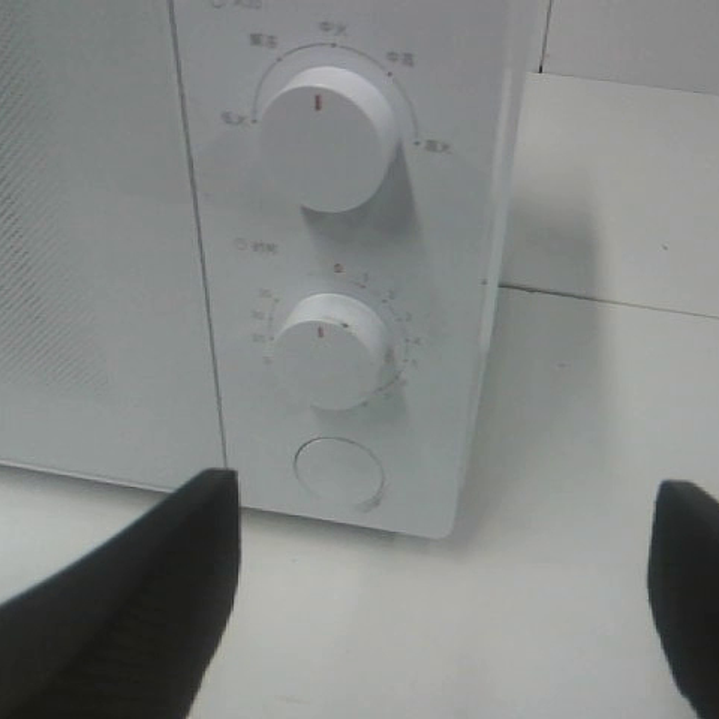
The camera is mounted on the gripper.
| measured fingertip distance to the microwave @ column 241, row 198 | 15 centimetres |
| range to the blank white round button @ column 339, row 471 from gripper tips | 18 centimetres |
